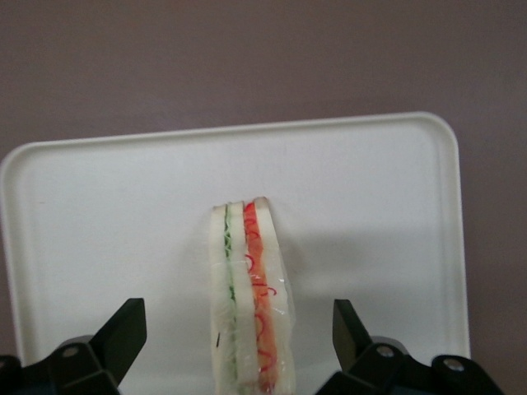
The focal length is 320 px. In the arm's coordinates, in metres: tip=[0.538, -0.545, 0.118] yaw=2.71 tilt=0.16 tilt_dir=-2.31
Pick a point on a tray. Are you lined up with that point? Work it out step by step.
Tray: at (104, 216)
Where the gripper would land: (243, 281)
Gap right in the image ≈ -0.117 m
Gap up in the image ≈ 0.041 m
Image right, in the arm's axes = (cos(yaw), sin(yaw)) = (cos(2.71), sin(2.71)) = (-0.908, 0.418)
Image up, in the arm's axes = (-sin(yaw), cos(yaw)) = (-0.418, -0.908)
Move = gap right × image right + gap up × image up = -0.117 × (-0.908, 0.418) + 0.041 × (-0.418, -0.908) = (0.089, -0.086) m
Target = tip + move = (0.538, -0.545) + (0.089, -0.086) = (0.627, -0.631) m
Length of the move = √(0.089² + (-0.086)²) = 0.124 m
Lined up (within 0.02 m)? 0.124 ≥ 0.02, so no
